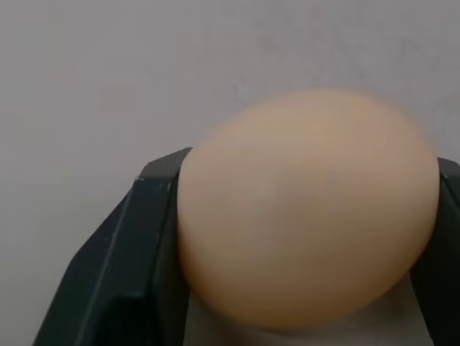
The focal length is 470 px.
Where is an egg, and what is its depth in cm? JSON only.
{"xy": [309, 196], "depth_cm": 6.5}
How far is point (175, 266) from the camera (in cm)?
7.0
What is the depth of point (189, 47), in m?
0.123
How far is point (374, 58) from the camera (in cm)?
12.2
